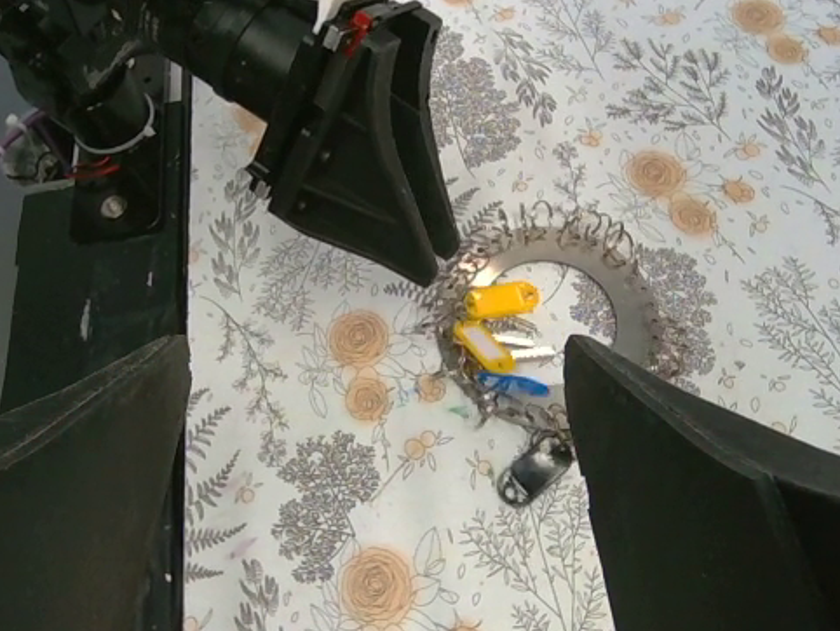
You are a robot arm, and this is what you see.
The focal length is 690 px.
[INFO] TCP lateral offset to the yellow key seen at column 516, row 297: 8.6 cm to the right
[INFO] TCP to the yellow key seen at column 516, row 297 along tool axis: 18.1 cm
